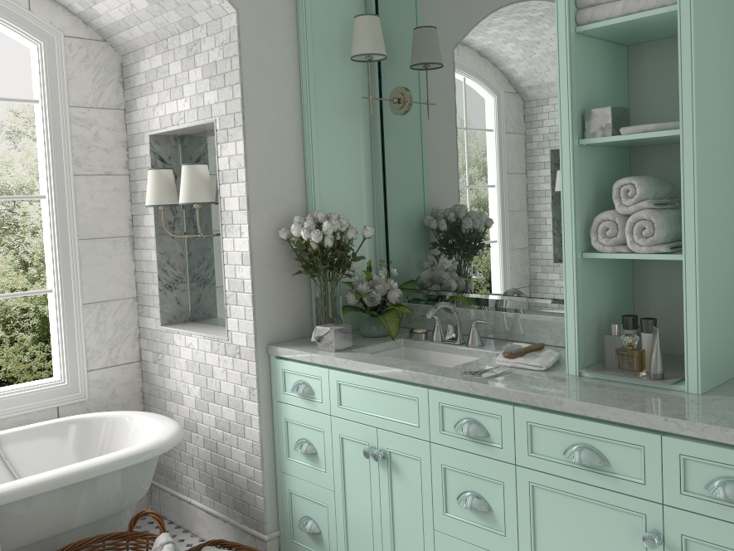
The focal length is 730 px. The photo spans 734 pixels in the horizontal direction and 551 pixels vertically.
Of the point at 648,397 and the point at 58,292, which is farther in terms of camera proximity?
the point at 58,292

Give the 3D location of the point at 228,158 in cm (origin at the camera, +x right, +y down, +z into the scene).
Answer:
(-68, -58, 360)

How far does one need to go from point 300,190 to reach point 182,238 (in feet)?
3.18

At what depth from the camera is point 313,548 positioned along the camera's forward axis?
3532 mm

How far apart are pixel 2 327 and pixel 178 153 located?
5.64 metres

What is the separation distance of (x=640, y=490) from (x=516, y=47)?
196cm

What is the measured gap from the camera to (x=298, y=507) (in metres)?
3.59

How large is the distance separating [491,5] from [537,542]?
2.30 m

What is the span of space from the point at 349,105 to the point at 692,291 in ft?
6.96

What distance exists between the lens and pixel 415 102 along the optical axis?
3732mm

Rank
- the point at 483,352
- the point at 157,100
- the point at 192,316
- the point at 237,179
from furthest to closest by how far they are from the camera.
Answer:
1. the point at 192,316
2. the point at 157,100
3. the point at 237,179
4. the point at 483,352

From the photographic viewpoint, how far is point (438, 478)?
288 cm

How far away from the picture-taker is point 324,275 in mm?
3506

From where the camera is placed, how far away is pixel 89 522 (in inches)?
129

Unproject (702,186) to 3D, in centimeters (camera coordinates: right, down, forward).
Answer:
(109, -29, 234)

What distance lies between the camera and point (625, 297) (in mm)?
2931

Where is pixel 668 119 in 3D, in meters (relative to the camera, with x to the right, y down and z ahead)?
(1.17, -0.60, 2.79)

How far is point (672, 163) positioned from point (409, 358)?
1.53 metres

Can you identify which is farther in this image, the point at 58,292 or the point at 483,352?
the point at 58,292

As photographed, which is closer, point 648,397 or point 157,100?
point 648,397

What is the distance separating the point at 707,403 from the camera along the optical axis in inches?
89.6

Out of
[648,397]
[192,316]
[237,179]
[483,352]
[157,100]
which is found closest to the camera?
[648,397]

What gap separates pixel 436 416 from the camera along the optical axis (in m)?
2.86
